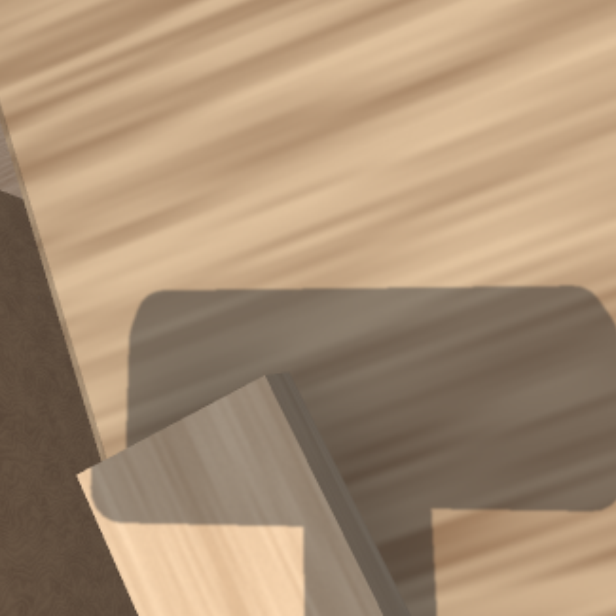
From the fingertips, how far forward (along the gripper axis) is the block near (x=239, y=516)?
1.5 centimetres.

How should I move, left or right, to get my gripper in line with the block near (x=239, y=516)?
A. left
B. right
A

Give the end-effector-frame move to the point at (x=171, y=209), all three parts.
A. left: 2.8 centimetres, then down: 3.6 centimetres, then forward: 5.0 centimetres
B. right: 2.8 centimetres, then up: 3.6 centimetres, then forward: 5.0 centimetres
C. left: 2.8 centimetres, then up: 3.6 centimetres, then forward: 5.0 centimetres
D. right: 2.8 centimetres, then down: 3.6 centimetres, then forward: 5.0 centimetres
C

